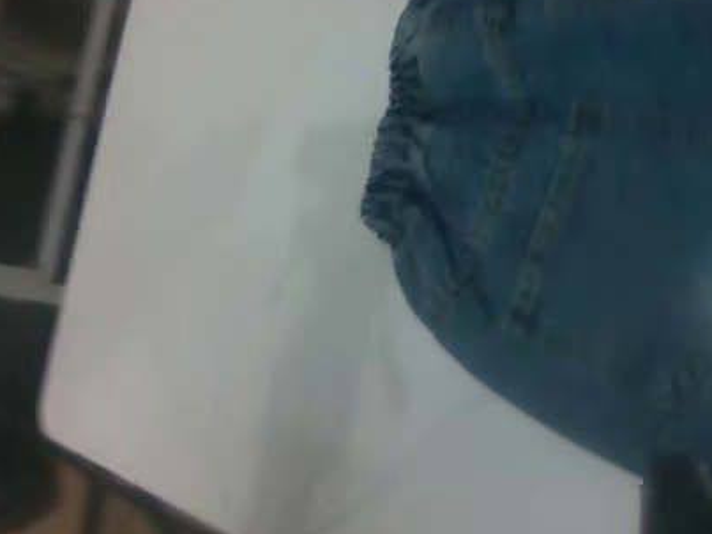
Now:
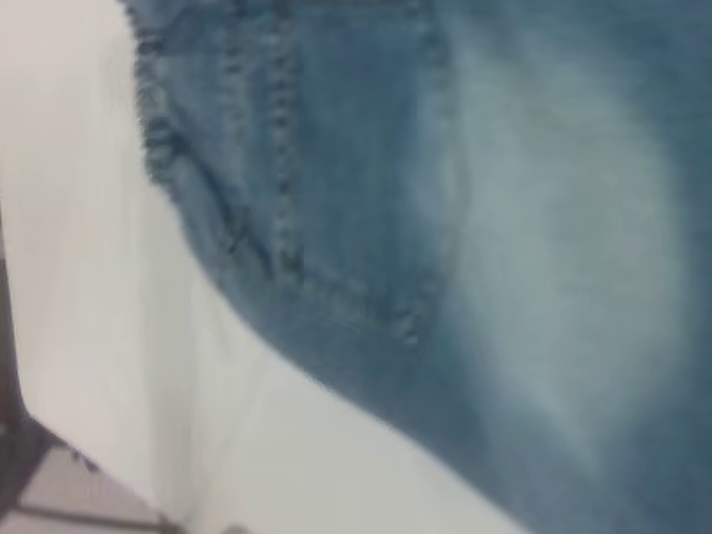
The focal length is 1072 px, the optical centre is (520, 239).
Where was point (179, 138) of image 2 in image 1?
[418, 192]
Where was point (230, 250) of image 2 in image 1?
[453, 292]
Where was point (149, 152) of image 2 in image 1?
[375, 195]
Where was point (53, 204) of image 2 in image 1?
[174, 225]
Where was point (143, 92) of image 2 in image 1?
[391, 145]
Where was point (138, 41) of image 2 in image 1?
[398, 105]
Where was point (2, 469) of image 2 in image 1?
out of view
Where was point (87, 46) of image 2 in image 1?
[282, 95]
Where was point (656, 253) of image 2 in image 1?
out of view
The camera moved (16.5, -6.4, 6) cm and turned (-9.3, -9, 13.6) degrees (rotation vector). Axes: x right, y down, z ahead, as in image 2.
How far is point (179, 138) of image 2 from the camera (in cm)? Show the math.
Same point in image 1: (418, 192)
Lens distortion: small
Corrected for the turn = (418, 192) rotated by (9.3, 9, -13.6) degrees = (556, 22)
Shift in x = 556 − 179 = 377 px
Pixels from centre = 556 − 520 = 36 px
Depth = (focal length × move right − pixels from centre × move ahead) ÷ shift = (1072 × 16.5 − 36 × 6) ÷ 377 = (17688 − 216) ÷ 377 = 17472 ÷ 377 = 46.3 cm
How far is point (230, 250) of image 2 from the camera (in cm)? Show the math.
Same point in image 1: (453, 292)
Lens distortion: small
Corrected for the turn = (453, 292) rotated by (9.3, 9, -13.6) degrees = (614, 113)
Shift in x = 614 − 230 = 384 px
Pixels from centre = 614 − 520 = 94 px
Depth = (focal length × move right − pixels from centre × move ahead) ÷ shift = (1072 × 16.5 − 94 × 6) ÷ 384 = (17688 − 564) ÷ 384 = 17124 ÷ 384 = 44.6 cm
